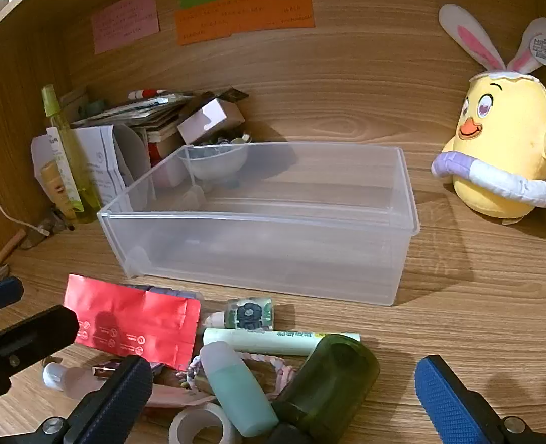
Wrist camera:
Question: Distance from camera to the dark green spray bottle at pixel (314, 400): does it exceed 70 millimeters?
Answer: yes

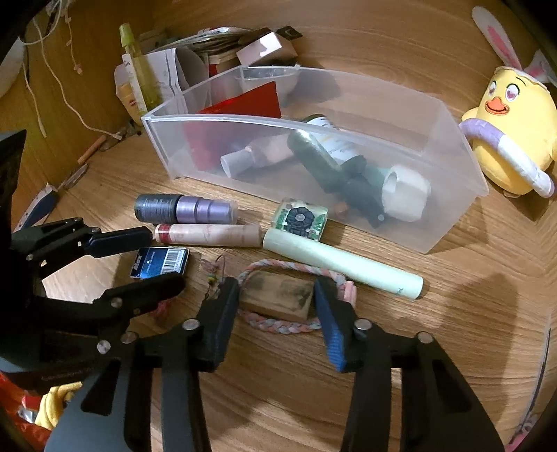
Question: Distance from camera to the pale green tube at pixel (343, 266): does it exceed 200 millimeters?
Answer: no

